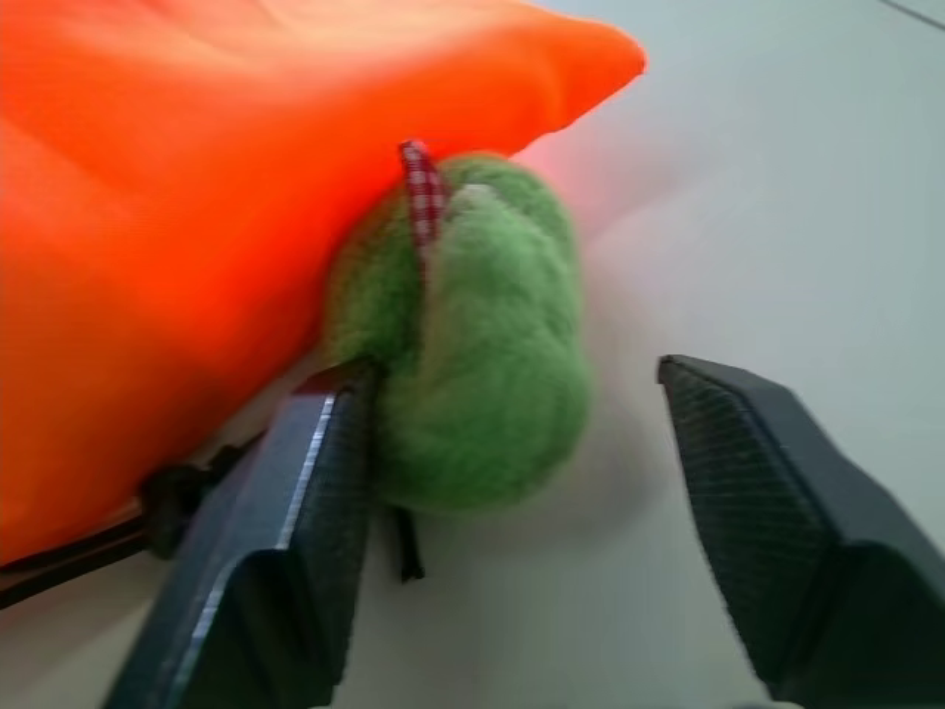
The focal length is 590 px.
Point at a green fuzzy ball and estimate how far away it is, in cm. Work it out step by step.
Position in the image: (488, 384)
Edge pixels: (443, 228), (472, 510)
Apparent size = sqrt((472 - 443)**2 + (510 - 228)**2) = 283 px
Physical size ~ 4.1 cm
Depth = focal length * physical size / apparent size = 590 * 4.1 / 283 = 8.5 cm
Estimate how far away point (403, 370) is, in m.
0.092
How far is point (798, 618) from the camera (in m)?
0.064
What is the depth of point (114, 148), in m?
0.089
